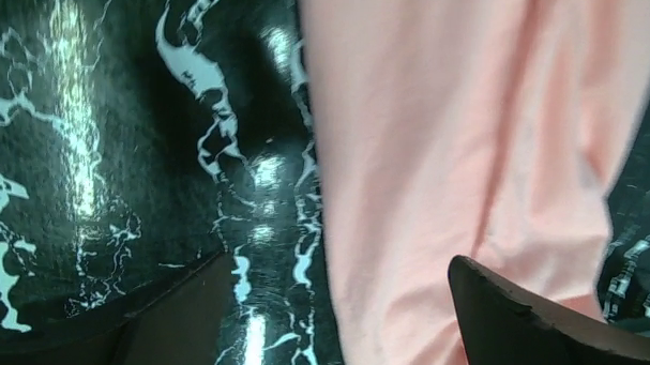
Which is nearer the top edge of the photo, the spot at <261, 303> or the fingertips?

The fingertips are closer to the top edge than the spot at <261, 303>.

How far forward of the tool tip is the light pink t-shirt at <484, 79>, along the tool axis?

10.2 centimeters in the pointing direction.

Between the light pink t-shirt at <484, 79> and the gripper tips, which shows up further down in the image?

In the image, the gripper tips appear further down.

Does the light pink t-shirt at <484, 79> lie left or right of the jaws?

Should be right.

